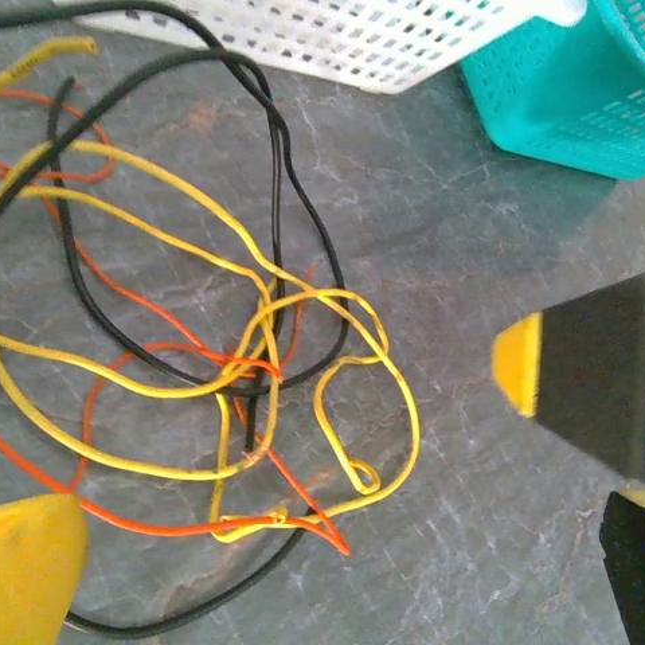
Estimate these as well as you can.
Question: The teal basket at column 589, row 97 right of the gripper? Write 1 for yes and 0 for no.
Answer: 1

Question: The white basket at column 376, row 46 right of the gripper? Write 1 for yes and 0 for no.
Answer: 1

Question: How far must I push the gripper forward so the fingertips line up with the teal basket at column 589, row 97?
Answer: About 0.246 meters, forward only.

Question: I'd like the distance from the camera to the white basket at column 376, row 46.
Answer: Roughly 0.256 meters.

Question: To point my fingers straight at the teal basket at column 589, row 97, up or down in my image?
Answer: Up, in its own frame.

